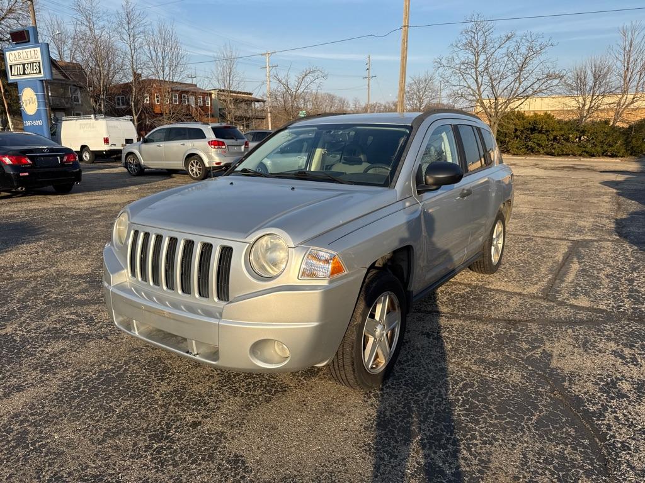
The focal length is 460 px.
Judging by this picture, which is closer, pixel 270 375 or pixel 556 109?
pixel 270 375

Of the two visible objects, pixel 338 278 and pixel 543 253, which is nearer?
pixel 338 278

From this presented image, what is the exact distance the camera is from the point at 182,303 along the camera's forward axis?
8.48ft

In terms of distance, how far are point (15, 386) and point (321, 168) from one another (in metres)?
2.63

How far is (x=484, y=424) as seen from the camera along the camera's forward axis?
2.61 meters

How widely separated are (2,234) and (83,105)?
49.9 m

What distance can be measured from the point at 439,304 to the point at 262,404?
7.30 ft

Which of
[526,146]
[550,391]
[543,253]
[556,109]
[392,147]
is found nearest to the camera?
[550,391]

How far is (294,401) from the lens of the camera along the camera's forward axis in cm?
282

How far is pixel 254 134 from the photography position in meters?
21.9

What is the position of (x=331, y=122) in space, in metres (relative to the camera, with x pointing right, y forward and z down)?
(0.08, 4.16, -1.09)

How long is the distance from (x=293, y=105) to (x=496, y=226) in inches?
1388

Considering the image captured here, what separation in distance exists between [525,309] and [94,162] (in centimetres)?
2313

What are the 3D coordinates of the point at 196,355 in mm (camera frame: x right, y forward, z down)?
(-712, 2574, 645)

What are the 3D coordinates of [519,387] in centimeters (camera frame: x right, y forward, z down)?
(130, 300, 96)

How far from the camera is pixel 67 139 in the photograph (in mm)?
21875

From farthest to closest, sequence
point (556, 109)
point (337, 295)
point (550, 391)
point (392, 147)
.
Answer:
1. point (556, 109)
2. point (392, 147)
3. point (550, 391)
4. point (337, 295)

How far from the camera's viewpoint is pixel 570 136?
28453 millimetres

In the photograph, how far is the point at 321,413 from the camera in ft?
8.88

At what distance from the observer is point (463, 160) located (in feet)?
14.1

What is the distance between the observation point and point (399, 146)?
3490mm

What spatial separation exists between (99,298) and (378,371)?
304cm
